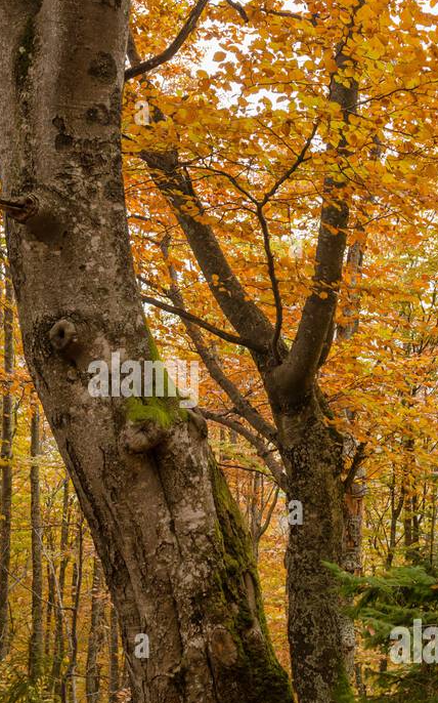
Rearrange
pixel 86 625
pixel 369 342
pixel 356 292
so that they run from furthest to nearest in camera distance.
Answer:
pixel 86 625, pixel 369 342, pixel 356 292

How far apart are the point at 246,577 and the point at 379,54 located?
3.42m

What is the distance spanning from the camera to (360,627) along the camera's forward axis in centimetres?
408

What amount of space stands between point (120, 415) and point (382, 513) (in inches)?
477

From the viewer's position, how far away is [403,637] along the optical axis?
11.2 ft

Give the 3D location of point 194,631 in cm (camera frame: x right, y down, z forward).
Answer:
(-11, 125, 354)

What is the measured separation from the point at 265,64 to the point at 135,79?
1225 millimetres

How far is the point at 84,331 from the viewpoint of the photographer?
363cm

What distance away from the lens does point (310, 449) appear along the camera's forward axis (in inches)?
240

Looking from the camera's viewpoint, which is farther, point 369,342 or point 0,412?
point 0,412

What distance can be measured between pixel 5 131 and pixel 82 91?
406 millimetres

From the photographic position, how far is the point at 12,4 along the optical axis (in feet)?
12.7

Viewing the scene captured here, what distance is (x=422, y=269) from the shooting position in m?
12.2

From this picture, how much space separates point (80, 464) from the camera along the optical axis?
363cm

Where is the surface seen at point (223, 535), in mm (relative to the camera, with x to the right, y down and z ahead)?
(20, 874, 3805)

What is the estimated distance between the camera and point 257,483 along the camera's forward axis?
51.7 feet

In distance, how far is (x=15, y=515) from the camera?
1672 centimetres

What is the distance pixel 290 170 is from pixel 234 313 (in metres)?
1.63

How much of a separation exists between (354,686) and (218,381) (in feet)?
9.21

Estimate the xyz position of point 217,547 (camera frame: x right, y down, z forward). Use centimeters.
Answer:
(-1, 90, 368)

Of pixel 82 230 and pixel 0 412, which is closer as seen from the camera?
pixel 82 230

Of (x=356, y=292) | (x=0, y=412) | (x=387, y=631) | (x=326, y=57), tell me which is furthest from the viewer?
(x=0, y=412)
